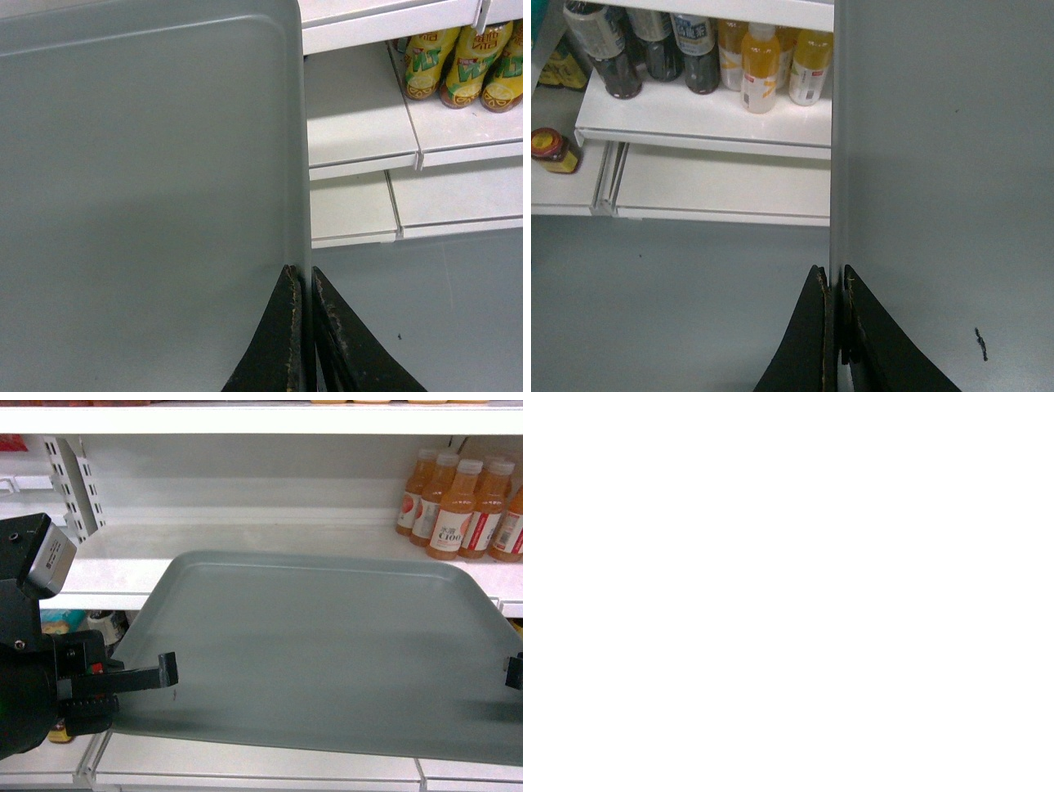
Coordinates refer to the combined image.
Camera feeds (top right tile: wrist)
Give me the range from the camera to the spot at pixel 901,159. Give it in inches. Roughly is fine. 5 in
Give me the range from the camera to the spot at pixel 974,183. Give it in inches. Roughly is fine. 5 in
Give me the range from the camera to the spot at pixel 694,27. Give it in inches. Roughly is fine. 20 in
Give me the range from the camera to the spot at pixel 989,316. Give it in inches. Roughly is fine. 4 in
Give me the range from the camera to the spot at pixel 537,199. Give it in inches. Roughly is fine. 30 in
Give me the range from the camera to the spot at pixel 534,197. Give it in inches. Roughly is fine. 30 in
